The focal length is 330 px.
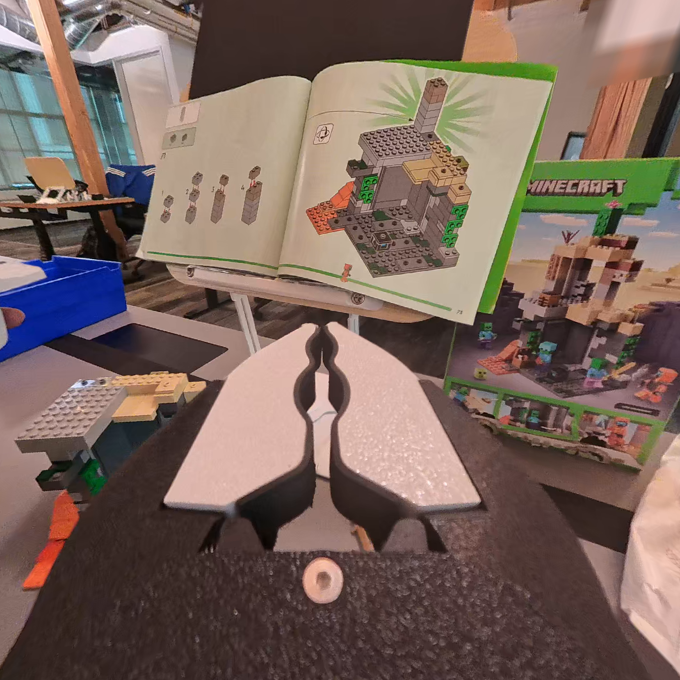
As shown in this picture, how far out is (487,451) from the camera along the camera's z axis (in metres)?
0.075

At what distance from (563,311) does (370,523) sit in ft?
1.031

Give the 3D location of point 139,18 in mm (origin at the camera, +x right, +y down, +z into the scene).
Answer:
(-2146, -3413, 3511)

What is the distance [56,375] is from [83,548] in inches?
22.07

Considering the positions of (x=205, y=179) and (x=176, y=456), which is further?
(x=205, y=179)

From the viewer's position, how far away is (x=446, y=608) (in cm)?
4.6

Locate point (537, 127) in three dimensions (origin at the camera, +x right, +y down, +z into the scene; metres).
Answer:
(0.138, -0.148, 0.244)

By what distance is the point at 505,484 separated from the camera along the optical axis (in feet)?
0.225

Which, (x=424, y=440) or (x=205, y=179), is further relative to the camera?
(x=205, y=179)

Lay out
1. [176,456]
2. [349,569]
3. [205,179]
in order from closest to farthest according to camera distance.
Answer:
1. [349,569]
2. [176,456]
3. [205,179]

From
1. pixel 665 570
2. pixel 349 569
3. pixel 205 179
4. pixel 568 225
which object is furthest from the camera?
pixel 205 179

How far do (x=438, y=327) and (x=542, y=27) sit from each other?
527.0 centimetres

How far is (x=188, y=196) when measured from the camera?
34.5 cm

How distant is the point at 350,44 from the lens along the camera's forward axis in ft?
0.947

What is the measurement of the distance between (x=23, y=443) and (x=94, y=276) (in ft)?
1.640

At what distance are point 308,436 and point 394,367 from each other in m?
0.037

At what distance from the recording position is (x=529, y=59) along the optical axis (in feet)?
16.272

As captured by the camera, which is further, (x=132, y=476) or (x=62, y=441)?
(x=62, y=441)

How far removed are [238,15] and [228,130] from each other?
123 millimetres

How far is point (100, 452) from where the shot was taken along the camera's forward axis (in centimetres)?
26.5

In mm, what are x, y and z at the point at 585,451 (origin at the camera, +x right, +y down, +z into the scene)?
(244, 113, 341)

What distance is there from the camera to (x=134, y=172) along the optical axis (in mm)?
3618

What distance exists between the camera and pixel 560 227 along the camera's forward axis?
11.44 inches
